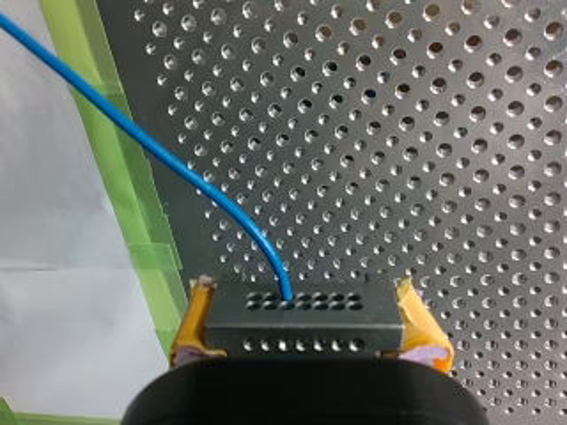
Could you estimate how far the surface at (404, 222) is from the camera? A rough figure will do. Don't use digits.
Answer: Thirty-six centimetres.
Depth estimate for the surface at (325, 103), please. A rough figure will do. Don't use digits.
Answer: Thirty-three centimetres.
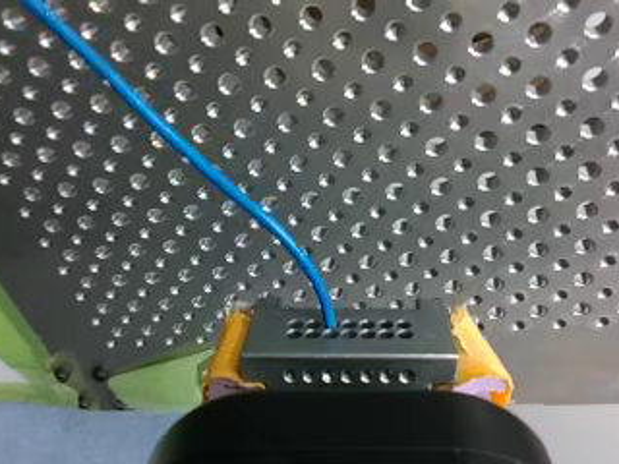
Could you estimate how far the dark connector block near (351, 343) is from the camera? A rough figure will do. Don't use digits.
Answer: Eleven centimetres.
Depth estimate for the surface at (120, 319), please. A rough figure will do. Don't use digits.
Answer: Thirty-five centimetres.
